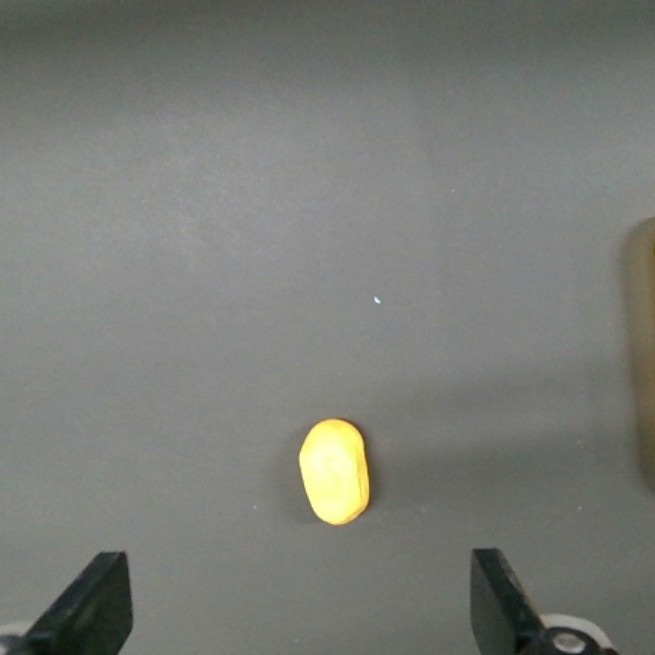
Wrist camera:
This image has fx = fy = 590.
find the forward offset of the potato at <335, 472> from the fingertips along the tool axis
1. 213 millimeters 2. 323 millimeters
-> 2. 323 millimeters
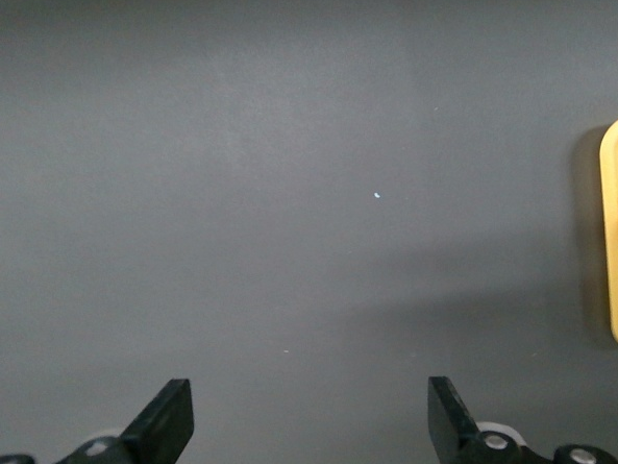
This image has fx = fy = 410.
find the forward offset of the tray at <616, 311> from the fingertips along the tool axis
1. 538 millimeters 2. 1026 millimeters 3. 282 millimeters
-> 3. 282 millimeters
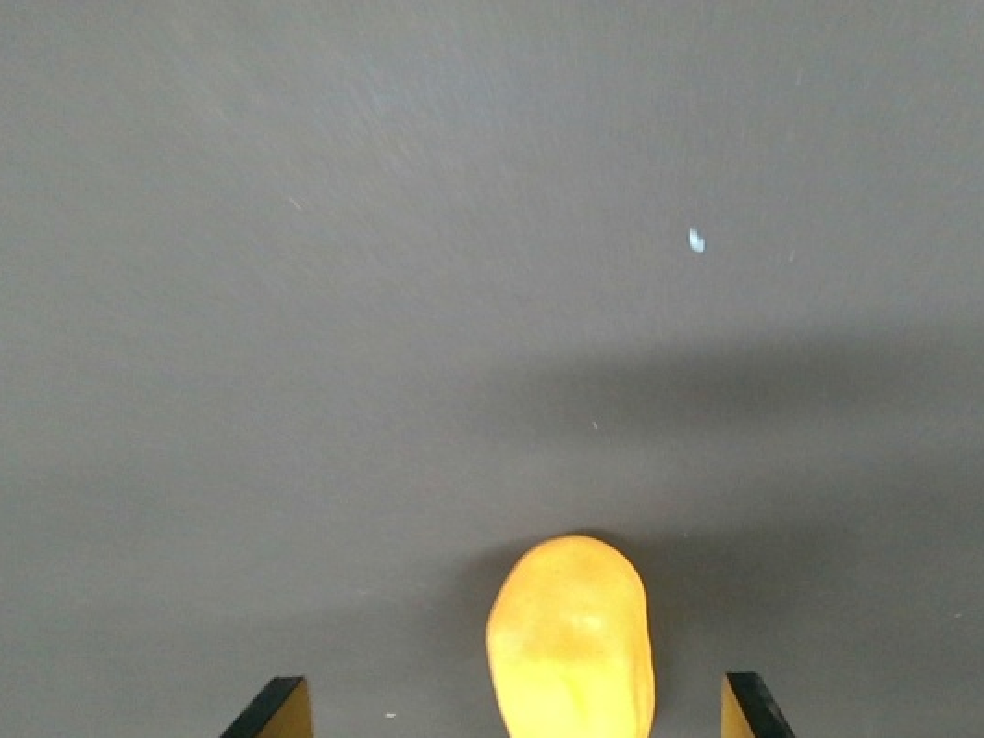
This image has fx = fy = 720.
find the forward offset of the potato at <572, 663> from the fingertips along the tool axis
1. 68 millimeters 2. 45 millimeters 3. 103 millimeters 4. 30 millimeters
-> 1. 68 millimeters
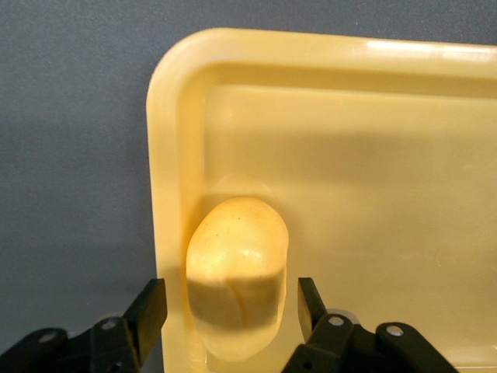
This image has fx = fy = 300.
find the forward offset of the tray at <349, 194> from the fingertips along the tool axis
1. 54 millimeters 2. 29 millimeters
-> 2. 29 millimeters
